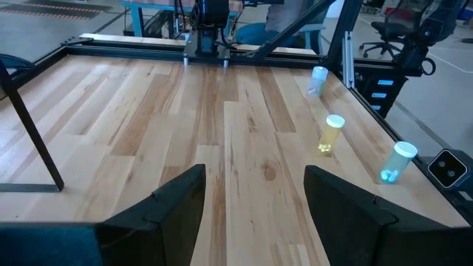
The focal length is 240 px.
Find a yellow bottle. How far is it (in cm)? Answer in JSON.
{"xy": [335, 121], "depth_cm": 36.5}
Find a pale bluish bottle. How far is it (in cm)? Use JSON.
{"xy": [403, 154], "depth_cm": 32.2}
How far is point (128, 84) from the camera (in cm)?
52.5
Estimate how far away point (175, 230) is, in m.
0.07
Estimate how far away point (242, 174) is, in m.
0.34
